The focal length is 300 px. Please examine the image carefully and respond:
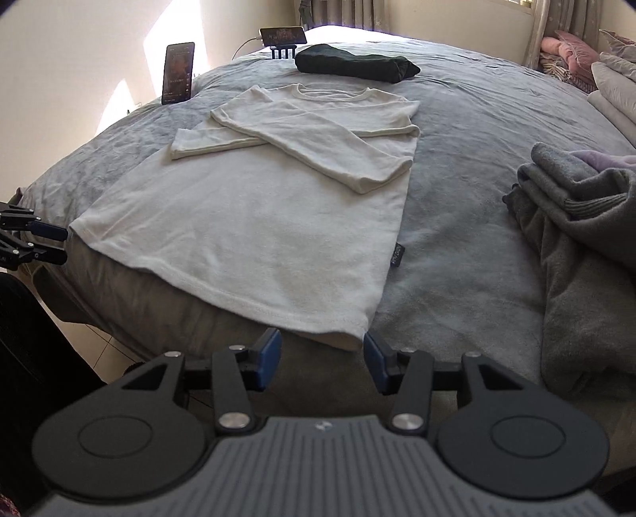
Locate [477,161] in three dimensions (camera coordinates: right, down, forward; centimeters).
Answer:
(20.3, -13.3, 32.8)

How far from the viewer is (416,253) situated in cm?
23.1

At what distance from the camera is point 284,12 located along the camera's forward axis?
5.996 ft

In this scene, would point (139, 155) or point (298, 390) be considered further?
point (139, 155)

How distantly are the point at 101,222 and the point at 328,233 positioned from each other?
10.40 inches

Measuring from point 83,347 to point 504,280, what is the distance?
99.7 cm

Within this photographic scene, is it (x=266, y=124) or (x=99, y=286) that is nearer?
(x=99, y=286)

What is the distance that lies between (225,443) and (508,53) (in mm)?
2820

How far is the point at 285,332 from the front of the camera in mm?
195

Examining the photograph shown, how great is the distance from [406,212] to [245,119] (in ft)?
1.04

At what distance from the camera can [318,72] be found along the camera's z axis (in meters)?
0.61

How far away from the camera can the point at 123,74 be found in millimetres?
914

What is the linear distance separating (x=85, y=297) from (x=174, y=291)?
17.6 centimetres

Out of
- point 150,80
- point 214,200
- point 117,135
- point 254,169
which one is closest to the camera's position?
point 214,200

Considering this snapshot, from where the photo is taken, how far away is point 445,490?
3.5 cm

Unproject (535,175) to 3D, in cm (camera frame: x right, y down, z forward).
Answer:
(21.0, -8.8, 22.5)

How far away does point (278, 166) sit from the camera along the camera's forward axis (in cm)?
32.1

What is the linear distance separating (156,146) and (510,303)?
0.51 m

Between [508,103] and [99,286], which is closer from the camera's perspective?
[99,286]

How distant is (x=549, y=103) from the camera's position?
59.1 centimetres

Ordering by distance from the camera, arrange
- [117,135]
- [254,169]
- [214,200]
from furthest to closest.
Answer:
[117,135] > [254,169] > [214,200]

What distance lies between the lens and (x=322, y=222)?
0.25 meters

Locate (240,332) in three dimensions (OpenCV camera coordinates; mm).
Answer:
(-57, 48, 202)
